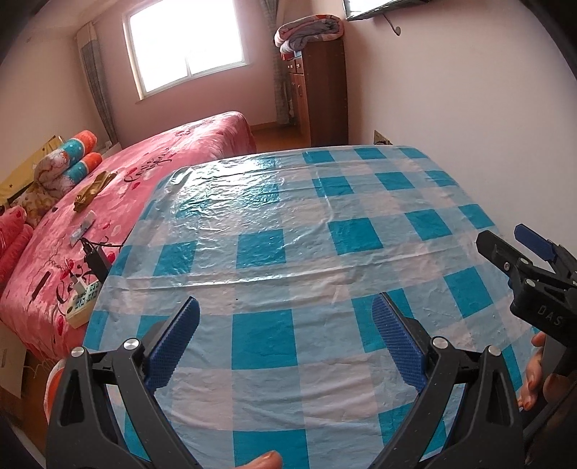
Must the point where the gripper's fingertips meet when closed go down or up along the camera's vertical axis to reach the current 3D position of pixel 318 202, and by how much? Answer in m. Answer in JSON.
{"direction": "up", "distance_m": 0.083}

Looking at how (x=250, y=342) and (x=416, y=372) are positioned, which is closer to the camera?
(x=416, y=372)

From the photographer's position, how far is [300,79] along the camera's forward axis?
4.447ft

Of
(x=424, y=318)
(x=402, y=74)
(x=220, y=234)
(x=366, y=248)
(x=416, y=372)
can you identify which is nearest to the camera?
(x=416, y=372)

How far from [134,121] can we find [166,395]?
3127mm

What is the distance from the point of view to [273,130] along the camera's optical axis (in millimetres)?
2334

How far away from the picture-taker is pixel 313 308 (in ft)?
0.639

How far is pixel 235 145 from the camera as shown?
3.831ft

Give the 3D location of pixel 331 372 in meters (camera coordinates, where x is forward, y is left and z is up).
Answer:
(0.150, -0.037, -0.110)

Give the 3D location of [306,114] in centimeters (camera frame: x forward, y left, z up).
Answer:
(150.1, -16.2, 92.2)

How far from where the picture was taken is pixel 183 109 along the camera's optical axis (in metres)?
2.147

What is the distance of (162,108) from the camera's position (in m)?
2.072

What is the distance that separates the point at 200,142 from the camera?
2.997 feet

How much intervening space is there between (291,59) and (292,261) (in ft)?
6.566

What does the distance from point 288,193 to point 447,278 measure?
0.821 ft

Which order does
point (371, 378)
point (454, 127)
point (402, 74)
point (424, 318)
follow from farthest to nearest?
point (402, 74) → point (454, 127) → point (424, 318) → point (371, 378)

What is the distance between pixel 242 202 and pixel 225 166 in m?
0.146

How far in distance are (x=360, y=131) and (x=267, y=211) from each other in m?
1.309

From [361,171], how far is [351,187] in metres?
0.060

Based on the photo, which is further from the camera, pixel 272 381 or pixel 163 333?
pixel 272 381

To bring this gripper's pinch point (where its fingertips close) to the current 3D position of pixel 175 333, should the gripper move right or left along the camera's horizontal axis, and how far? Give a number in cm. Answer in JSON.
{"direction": "left", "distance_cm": 4.7}

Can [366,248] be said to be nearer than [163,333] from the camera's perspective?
No

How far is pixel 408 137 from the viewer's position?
79.1cm

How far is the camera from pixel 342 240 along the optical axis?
253 millimetres

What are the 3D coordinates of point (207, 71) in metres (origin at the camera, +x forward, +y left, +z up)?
(1.930, 0.908, 1.918)

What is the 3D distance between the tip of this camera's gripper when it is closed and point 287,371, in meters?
0.079

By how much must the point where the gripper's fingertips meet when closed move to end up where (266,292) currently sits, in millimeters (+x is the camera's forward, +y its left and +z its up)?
(83, 18, -21)
